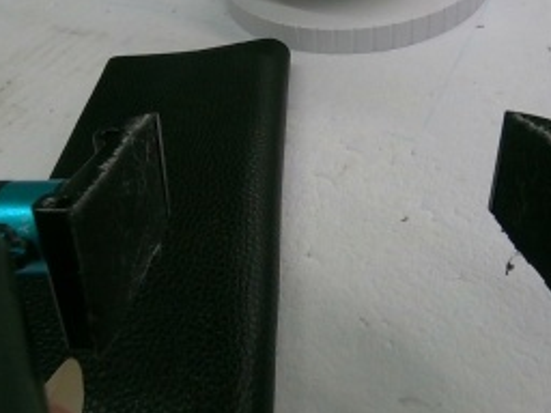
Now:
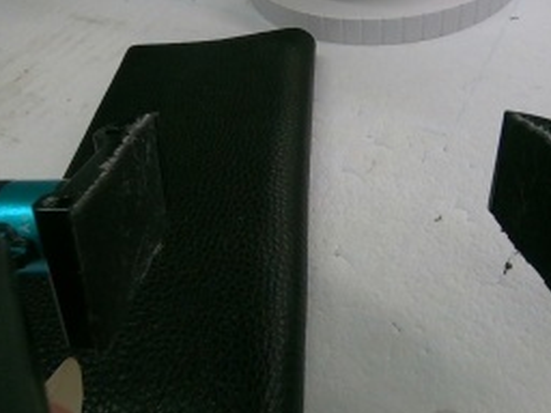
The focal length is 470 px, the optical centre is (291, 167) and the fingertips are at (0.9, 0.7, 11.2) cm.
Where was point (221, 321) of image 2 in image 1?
[196, 319]
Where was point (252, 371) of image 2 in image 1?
[225, 365]
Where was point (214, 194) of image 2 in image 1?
[190, 199]
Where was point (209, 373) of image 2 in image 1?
[184, 368]
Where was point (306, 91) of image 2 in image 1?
[281, 99]
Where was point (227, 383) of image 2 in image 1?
[201, 377]
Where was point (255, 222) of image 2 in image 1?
[229, 225]
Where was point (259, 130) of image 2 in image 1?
[234, 137]
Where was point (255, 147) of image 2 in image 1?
[230, 153]
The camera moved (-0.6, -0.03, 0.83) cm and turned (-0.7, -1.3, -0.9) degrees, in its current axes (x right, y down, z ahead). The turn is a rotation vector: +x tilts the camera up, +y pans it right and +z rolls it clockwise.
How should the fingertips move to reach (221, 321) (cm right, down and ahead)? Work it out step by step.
Match in image 1: (196, 319)
Lens distortion: small
With the camera's turn undone = (196, 319) rotated by (0.7, 1.3, 0.9) degrees = (205, 311)
Shift in x = 205 - 221 = -16 px
Pixels from centre = 205 - 291 = -86 px
Depth = (focal length · move right - pixels from centre · move ahead) / shift = (470 · (-0.6) - (-86) · 0.83) / (-16) = (-282 - (-71.38)) / (-16) = -210.62 / (-16) = 13.2 cm
Right of the camera = (x - centre x) · depth / focal length = (221 - 291) · 13.2 / 470 = -2.0 cm
Down from the camera = (y - centre y) · depth / focal length = (321 - 167) · 13.2 / 470 = 4.3 cm
Offset = (right, down, depth) - fingertips = (-2.0, 4.3, 13.2) - (0.9, 0.7, 11.2) = (-2.9, 3.6, 2.0) cm
Between the fingers? no
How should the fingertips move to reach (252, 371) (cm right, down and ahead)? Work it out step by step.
Match in image 1: (225, 365)
Lens distortion: small
With the camera's turn undone = (225, 365) rotated by (0.7, 1.3, 0.9) degrees = (233, 357)
Shift in x = 233 - 252 = -19 px
Pixels from centre = 233 - 291 = -58 px
Depth = (focal length · move right - pixels from centre · move ahead) / shift = (470 · (-0.6) - (-58) · 0.83) / (-19) = (-282 - (-48.14)) / (-19) = -233.86 / (-19) = 12.3 cm
Right of the camera = (x - centre x) · depth / focal length = (252 - 291) · 12.3 / 470 = -1.0 cm
Down from the camera = (y - centre y) · depth / focal length = (371 - 167) · 12.3 / 470 = 5.3 cm
Offset = (right, down, depth) - fingertips = (-1.0, 5.3, 12.3) - (0.9, 0.7, 11.2) = (-1.9, 4.6, 1.1) cm
Between the fingers? no
